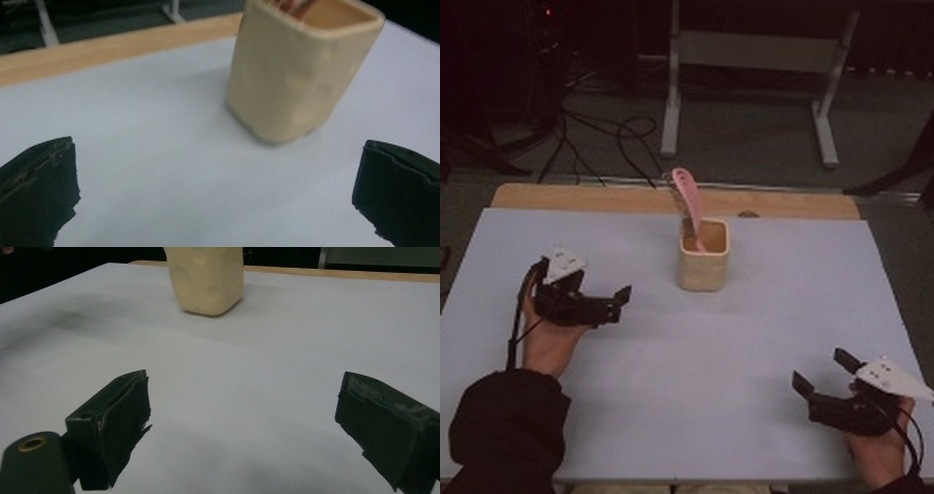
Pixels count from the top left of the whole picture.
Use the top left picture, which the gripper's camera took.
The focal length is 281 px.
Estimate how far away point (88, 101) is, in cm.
27.6
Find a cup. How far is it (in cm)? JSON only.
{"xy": [303, 66], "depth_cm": 19.1}
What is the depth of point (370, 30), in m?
0.191
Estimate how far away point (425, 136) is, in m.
0.288
